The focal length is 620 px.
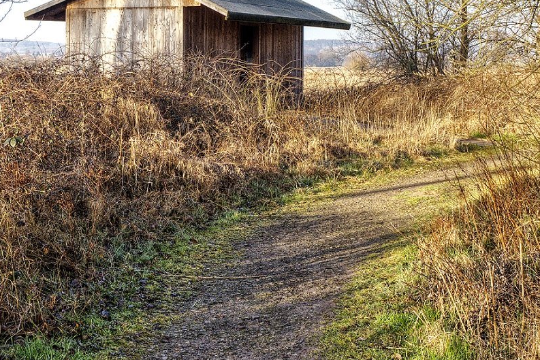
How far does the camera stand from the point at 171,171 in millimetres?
8467

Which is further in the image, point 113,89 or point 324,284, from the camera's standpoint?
point 113,89

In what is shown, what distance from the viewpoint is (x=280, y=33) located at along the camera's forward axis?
60.1 ft

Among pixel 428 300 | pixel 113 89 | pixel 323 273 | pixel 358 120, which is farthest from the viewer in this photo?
pixel 358 120

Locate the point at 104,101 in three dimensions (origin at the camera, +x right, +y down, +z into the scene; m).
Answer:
(-2.47, -1.17, 9.07)

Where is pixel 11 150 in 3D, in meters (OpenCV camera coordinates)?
(-2.94, -0.34, 6.92)

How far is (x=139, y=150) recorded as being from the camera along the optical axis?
27.4ft

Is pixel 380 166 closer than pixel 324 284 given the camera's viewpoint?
No

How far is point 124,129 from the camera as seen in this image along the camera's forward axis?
8.87 m

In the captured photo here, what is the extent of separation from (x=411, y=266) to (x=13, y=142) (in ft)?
13.3

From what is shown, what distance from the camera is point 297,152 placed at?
10683 millimetres

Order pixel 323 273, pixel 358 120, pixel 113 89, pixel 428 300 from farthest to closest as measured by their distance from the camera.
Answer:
pixel 358 120 > pixel 113 89 > pixel 323 273 > pixel 428 300

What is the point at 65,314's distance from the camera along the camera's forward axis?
5.05 m

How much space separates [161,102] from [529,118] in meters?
5.73

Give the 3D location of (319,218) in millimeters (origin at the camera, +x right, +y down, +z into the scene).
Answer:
(617, 474, 8028)

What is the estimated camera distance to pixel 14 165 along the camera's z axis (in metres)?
6.76

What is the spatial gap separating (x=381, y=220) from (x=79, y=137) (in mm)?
4013

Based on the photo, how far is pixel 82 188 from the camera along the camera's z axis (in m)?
7.08

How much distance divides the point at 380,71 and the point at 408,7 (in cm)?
267

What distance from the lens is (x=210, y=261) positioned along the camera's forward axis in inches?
257

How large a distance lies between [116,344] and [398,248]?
3170 millimetres

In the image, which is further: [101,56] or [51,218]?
[101,56]

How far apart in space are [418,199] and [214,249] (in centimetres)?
328
